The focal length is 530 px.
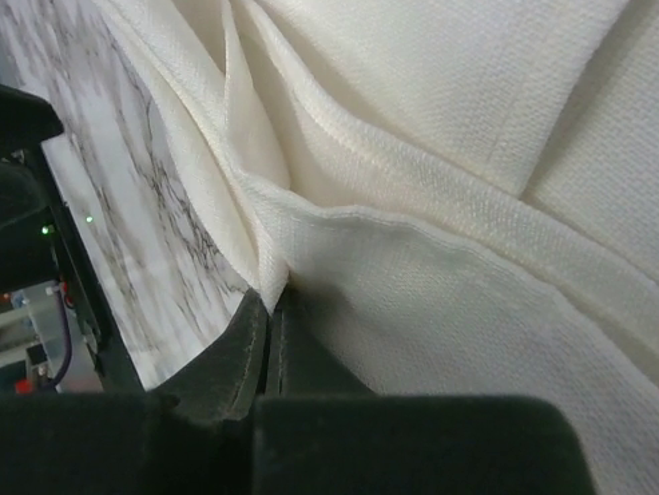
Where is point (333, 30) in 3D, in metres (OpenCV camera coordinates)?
(0.001, -0.047, 0.112)

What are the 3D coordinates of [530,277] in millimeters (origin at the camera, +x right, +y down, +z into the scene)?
(33, 5, 89)

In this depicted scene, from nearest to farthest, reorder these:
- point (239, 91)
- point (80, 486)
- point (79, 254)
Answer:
point (80, 486)
point (239, 91)
point (79, 254)

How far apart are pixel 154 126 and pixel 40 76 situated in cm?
20.1

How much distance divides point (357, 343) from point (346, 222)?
35 millimetres

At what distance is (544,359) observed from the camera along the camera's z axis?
9.1 cm

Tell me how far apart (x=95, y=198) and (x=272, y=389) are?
286 mm

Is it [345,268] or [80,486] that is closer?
[80,486]

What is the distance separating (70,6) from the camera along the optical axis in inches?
10.14

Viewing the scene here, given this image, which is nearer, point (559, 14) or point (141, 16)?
point (559, 14)

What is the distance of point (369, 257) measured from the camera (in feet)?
0.361

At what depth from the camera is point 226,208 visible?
141 millimetres

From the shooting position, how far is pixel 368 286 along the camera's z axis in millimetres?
115

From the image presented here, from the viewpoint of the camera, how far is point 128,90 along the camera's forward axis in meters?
0.225

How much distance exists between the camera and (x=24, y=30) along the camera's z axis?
35.4 centimetres

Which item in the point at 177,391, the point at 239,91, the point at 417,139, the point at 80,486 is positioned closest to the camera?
the point at 80,486

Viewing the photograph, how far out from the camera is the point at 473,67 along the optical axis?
0.297 feet

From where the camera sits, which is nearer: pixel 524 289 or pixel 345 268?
pixel 524 289

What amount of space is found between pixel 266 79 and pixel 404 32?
39 millimetres

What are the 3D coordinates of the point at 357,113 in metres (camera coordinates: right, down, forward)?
(0.006, -0.028, 0.110)

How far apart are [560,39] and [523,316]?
4.5 cm

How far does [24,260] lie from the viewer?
40.2 centimetres

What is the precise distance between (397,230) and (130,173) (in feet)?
0.637
